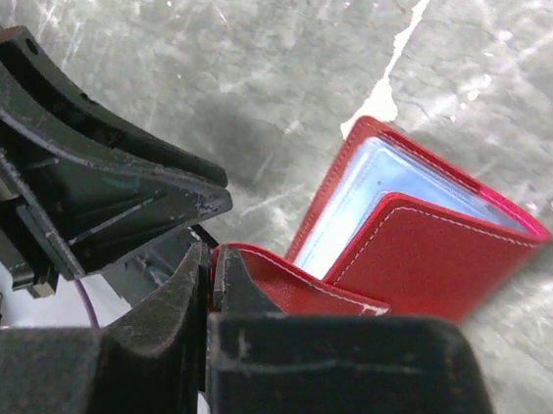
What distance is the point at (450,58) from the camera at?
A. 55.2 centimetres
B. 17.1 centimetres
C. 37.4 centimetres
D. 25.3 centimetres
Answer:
B
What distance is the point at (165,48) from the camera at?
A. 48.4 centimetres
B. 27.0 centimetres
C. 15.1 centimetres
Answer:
B
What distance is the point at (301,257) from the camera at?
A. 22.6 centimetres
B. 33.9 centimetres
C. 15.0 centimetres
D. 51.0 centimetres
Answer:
A
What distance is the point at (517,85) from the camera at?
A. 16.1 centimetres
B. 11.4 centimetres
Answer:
A
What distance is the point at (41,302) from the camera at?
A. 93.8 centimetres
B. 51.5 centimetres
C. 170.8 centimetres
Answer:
B
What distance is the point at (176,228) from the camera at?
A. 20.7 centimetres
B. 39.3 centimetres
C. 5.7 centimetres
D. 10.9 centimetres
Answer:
A
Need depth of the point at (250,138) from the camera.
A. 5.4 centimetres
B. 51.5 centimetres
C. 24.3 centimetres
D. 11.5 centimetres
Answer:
C
